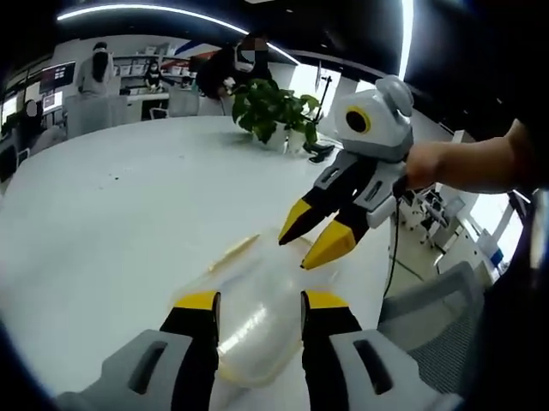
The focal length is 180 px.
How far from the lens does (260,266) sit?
0.841 feet

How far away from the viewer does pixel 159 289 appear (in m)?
0.178

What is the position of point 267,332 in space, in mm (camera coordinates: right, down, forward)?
(-2, 146, 177)

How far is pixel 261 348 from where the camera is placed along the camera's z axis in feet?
0.520

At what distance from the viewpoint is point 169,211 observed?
0.956 feet

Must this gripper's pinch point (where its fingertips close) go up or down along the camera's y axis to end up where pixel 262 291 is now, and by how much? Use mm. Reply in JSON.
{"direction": "down", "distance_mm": 60}

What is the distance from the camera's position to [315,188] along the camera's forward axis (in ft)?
0.621

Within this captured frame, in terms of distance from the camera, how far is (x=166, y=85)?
315.8 cm

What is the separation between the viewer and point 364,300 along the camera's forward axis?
0.244 m

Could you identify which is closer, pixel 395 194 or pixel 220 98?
pixel 395 194

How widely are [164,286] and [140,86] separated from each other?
523.9 cm

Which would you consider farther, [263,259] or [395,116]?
[263,259]

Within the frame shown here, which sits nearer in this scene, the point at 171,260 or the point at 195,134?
the point at 171,260

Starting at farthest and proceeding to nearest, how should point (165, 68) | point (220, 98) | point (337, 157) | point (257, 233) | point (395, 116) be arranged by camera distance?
point (165, 68), point (220, 98), point (257, 233), point (337, 157), point (395, 116)

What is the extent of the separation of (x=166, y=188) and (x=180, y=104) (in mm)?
2313

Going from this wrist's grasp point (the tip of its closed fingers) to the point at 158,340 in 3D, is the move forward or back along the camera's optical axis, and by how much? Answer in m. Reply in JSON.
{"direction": "back", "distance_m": 0.077}

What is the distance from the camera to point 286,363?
0.484ft

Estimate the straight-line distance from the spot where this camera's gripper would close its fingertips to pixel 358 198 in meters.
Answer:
0.102

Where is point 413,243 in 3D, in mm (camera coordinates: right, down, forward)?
(2139, 525, 2007)

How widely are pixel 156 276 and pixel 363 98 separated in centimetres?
30.1

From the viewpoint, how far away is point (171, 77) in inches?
122.16

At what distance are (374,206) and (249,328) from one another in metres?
0.184

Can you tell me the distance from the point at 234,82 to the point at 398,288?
2.325 metres

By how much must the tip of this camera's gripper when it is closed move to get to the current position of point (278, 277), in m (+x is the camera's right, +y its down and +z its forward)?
(0.016, 0.050, 0.123)

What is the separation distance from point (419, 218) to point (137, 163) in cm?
333.7

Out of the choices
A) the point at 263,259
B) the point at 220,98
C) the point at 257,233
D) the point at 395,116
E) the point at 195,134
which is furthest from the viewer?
the point at 220,98

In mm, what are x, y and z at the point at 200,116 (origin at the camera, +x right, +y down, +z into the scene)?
(-435, -580, 992)
